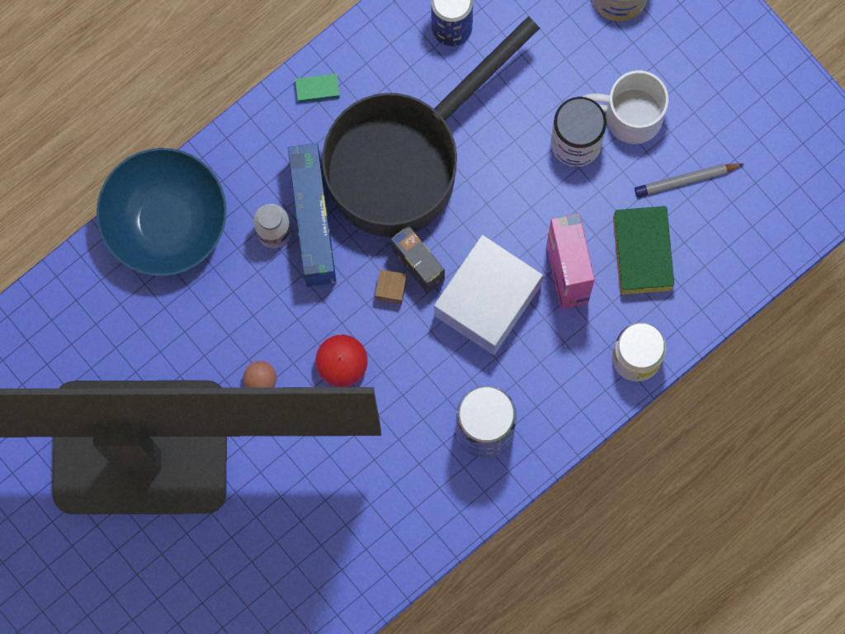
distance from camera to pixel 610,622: 4.80 m
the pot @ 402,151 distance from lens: 3.97 m
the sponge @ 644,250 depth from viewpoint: 3.91 m
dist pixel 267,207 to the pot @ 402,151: 0.21 m
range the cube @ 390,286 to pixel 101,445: 0.48 m
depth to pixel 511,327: 3.90 m
